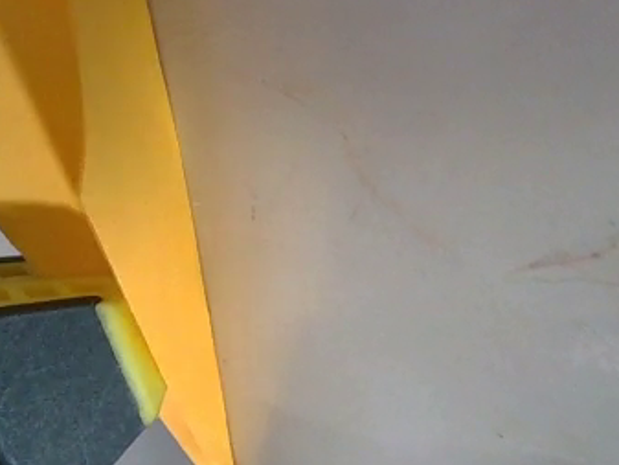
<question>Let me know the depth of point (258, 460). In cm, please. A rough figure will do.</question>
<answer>21 cm</answer>
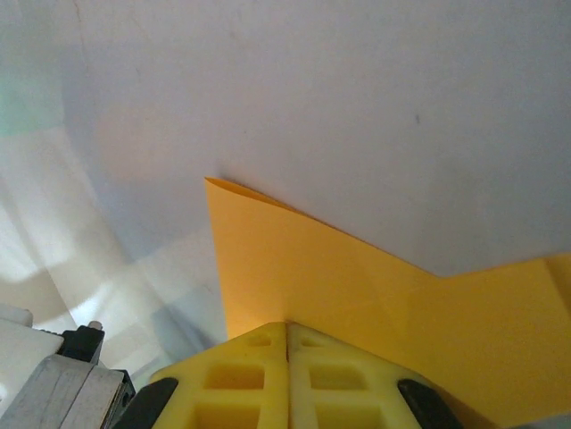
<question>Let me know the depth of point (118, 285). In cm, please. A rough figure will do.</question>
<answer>23 cm</answer>
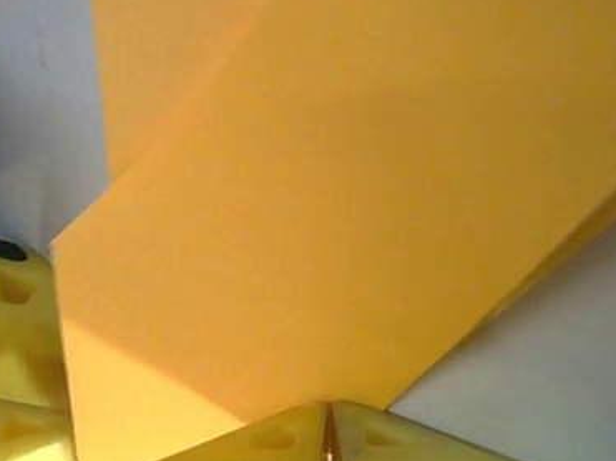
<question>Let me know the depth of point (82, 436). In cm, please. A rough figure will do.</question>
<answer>11 cm</answer>
